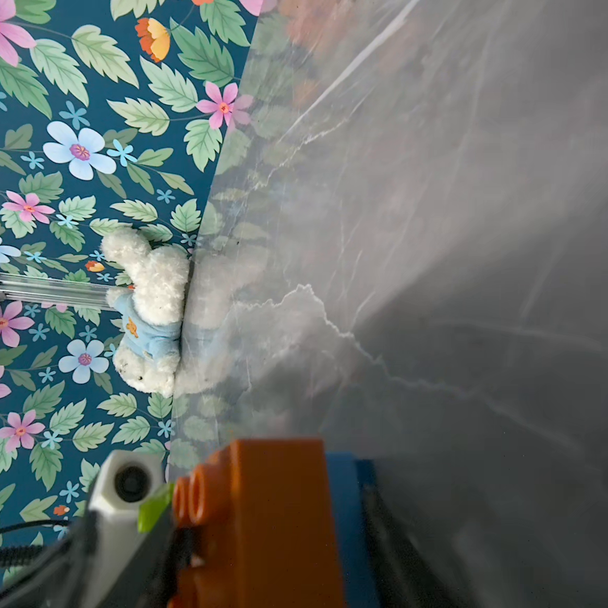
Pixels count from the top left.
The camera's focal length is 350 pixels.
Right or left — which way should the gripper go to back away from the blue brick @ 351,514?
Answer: Left
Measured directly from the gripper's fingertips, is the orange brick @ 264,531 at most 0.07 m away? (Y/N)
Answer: Y
